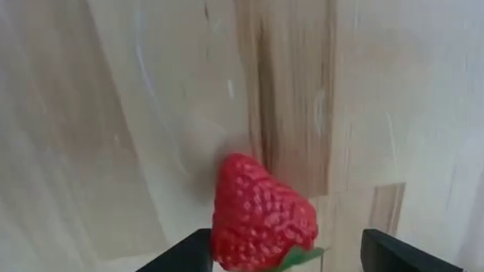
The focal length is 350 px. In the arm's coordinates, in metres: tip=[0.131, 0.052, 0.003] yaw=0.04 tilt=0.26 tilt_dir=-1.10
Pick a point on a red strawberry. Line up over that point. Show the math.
Red strawberry: at (263, 216)
Where the gripper would land: (297, 245)
Offset right in the picture ≈ -0.010 m
Offset up in the picture ≈ 0.014 m
Picture right, in the arm's axes = (cos(yaw), sin(yaw)) = (cos(0.04), sin(0.04)) = (0.999, 0.040)
Picture up, in the arm's axes = (-sin(yaw), cos(yaw)) = (-0.040, 0.999)
Move = offset right * picture right + offset up * picture up = -0.010 * (0.999, 0.040) + 0.014 * (-0.040, 0.999) = (-0.011, 0.014) m
Goal = tip + move = (0.131, 0.052) + (-0.011, 0.014) = (0.120, 0.066) m
Length of the move = sqrt((-0.011)^2 + 0.014^2) = 0.018 m
Lined up before the move (within 0.02 m)? 0.018 < 0.02, so yes
